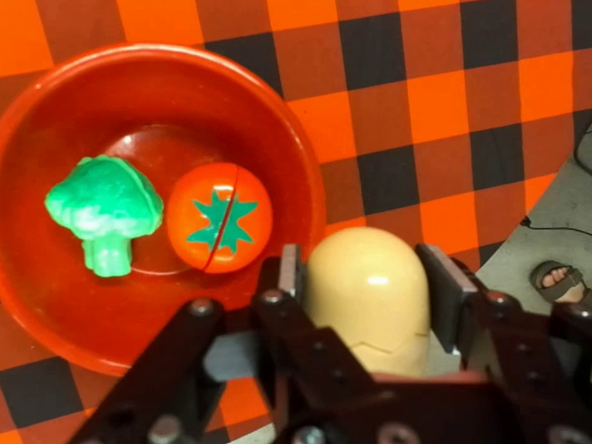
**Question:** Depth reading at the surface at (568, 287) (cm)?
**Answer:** ~135.9 centimetres

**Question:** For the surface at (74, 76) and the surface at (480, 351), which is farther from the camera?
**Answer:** the surface at (74, 76)

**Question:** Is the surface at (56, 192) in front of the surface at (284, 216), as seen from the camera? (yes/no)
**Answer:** yes

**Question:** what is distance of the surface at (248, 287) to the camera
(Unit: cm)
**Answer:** ~26.4 centimetres

